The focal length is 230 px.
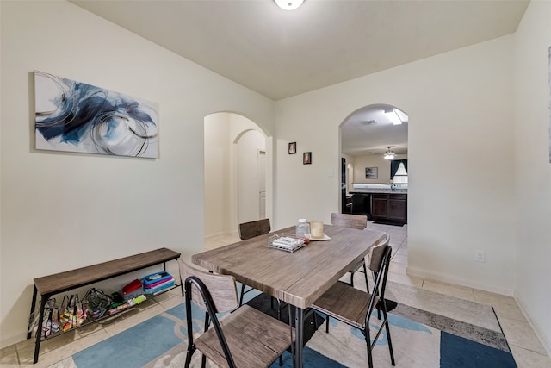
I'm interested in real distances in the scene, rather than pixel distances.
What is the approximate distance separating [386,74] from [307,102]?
119cm

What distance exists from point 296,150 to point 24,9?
3167mm

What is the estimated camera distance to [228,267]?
1.24 m

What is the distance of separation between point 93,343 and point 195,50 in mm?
2789

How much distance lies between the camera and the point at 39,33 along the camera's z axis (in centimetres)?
173

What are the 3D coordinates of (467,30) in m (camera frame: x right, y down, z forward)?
(1.83, -1.46, 2.18)

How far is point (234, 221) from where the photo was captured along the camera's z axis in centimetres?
484

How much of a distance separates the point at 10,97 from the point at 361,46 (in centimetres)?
303

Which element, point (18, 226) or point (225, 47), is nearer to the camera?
point (18, 226)

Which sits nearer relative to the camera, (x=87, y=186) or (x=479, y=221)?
(x=87, y=186)

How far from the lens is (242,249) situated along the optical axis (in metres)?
1.55

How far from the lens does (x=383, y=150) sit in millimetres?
9711

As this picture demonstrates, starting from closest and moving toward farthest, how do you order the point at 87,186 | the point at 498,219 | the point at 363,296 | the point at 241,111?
the point at 363,296
the point at 87,186
the point at 498,219
the point at 241,111

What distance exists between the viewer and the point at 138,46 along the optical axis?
89.8 inches

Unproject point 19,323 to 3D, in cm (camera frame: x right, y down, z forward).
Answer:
(-186, 102, 167)

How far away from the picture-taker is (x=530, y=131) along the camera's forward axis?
189cm

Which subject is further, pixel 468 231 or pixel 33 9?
pixel 468 231

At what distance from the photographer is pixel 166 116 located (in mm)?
2512

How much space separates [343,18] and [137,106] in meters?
2.09

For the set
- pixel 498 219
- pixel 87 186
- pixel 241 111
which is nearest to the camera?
pixel 87 186

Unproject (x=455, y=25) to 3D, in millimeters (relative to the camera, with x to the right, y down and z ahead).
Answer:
(1655, -1461, 2109)

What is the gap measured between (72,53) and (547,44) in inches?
141

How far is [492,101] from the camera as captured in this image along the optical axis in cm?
235
